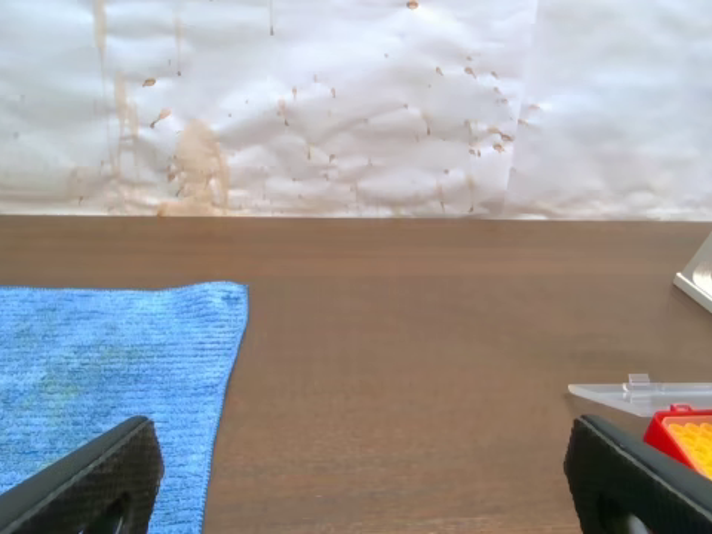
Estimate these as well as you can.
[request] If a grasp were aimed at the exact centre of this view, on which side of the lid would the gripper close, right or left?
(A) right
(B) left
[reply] B
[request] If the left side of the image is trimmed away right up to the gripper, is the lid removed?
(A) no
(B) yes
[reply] A
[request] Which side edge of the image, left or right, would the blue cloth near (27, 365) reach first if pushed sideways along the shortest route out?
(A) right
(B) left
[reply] B
